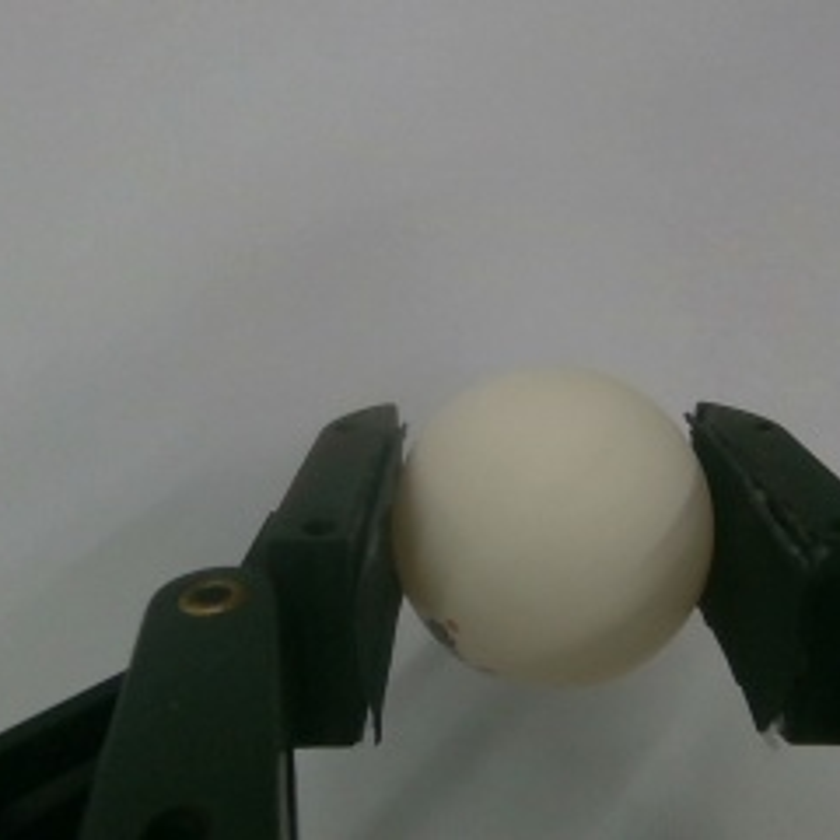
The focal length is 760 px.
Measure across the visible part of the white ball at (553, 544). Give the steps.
Physical span: about 3.4 cm
Edges: (553, 369), (553, 684)
Span in the image = 684 - 369 = 315 px
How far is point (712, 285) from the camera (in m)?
0.191
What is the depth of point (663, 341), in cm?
18.0
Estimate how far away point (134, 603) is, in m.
0.136
